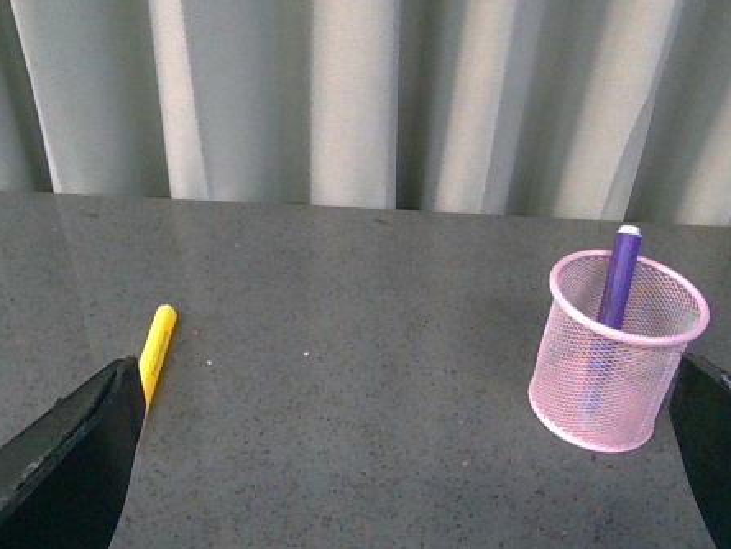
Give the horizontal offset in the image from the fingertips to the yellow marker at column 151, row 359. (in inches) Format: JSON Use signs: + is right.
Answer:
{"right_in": -5}
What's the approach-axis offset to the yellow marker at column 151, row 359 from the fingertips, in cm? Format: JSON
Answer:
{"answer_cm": 27}
